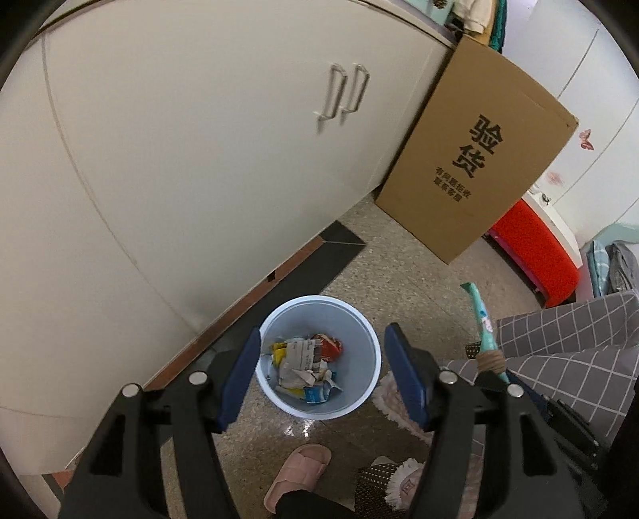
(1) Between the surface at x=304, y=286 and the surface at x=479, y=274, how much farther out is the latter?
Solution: It's 221 millimetres farther away.
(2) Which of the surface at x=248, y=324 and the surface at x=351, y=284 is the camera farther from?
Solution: The surface at x=351, y=284 is further away.
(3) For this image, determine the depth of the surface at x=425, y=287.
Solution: 912 millimetres, roughly.
